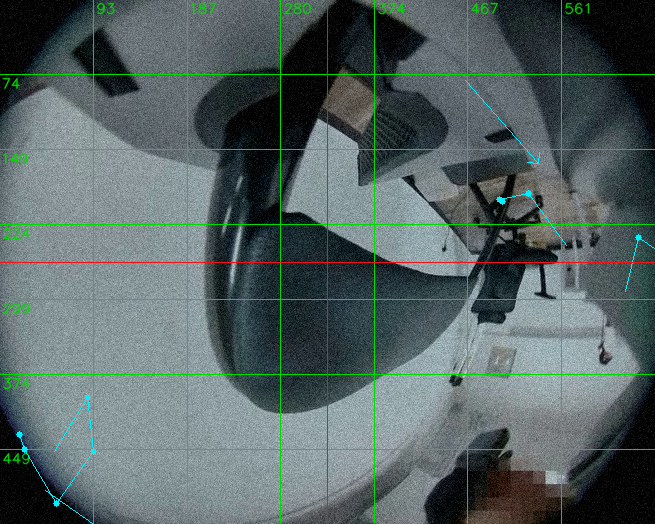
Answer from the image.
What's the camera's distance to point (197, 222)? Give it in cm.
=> approx. 26.2 cm
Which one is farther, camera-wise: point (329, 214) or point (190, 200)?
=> point (329, 214)
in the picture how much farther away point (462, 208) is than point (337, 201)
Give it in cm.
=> approx. 48.3 cm
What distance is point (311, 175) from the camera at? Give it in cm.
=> approx. 45.0 cm
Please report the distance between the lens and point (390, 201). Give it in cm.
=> approx. 66.2 cm
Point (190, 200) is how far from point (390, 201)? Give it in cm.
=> approx. 73.3 cm
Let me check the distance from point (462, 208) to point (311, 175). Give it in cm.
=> approx. 128.4 cm
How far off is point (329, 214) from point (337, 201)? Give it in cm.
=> approx. 6.4 cm
